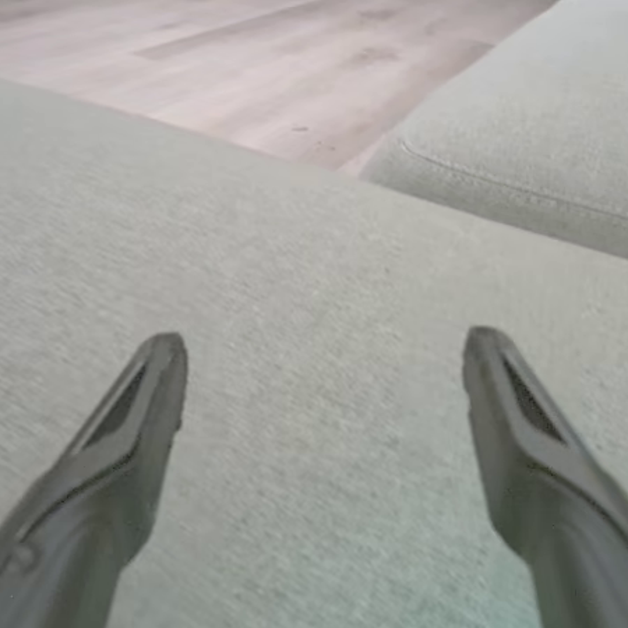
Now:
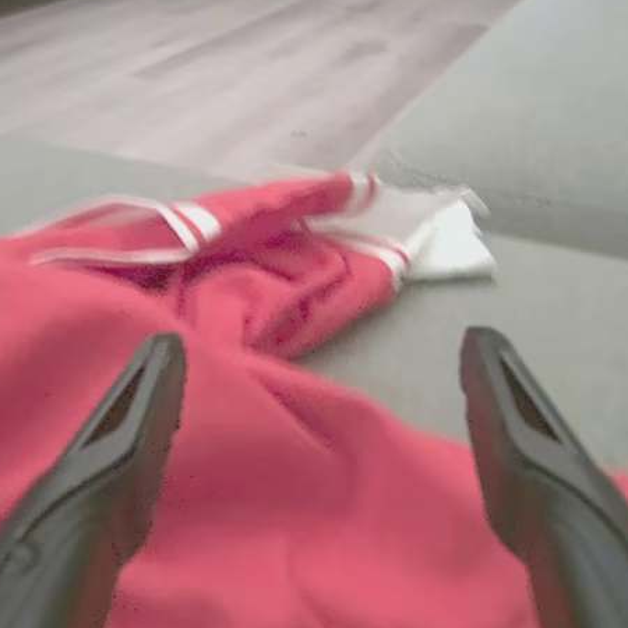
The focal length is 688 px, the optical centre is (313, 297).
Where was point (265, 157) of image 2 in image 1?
[265, 148]
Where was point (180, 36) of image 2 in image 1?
[190, 22]
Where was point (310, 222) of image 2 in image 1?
moved
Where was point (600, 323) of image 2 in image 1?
out of view
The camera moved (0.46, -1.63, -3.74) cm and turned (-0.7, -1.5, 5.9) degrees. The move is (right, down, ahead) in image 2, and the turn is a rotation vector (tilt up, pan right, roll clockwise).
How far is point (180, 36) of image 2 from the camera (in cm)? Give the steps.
Match in image 1: (190, 22)
Lens distortion: small
Corrected for the turn = (190, 22) rotated by (0.7, 1.5, -5.9) degrees = (180, 27)
Disparity in y = 27 - 36 = -9 px, too small to triangulate
Depth ≈ 207.1 cm
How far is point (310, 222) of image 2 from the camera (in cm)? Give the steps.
Match in image 1: it moved, so can't triangulate
Depth ≈ 28.4 cm
